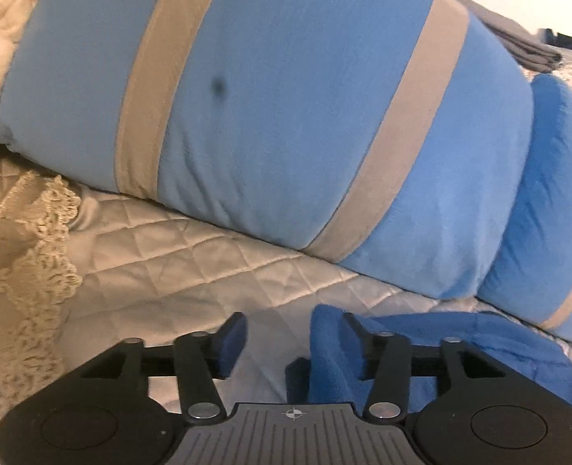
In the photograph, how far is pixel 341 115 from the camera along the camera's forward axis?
0.687 ft

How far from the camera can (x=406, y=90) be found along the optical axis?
0.201m

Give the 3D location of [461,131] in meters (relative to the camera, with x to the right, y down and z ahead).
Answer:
(0.150, -0.090, 0.220)

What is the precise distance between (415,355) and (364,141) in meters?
0.176

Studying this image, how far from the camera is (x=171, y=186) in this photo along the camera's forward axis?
243 mm

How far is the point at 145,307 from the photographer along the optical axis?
0.688 feet

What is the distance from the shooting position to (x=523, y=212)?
0.276 m

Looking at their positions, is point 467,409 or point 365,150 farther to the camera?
point 365,150

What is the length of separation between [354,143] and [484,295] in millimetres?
255

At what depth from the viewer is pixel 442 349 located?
83 mm

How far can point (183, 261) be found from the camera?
250 millimetres

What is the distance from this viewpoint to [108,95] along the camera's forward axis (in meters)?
0.187

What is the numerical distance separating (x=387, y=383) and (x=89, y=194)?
283mm

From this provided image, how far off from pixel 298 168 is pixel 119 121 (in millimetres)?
148

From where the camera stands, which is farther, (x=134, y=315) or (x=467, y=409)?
(x=134, y=315)

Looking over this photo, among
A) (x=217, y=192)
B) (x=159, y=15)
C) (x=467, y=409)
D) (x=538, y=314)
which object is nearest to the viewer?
(x=467, y=409)

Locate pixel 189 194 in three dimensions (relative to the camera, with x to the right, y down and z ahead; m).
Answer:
(-0.083, -0.033, 0.250)
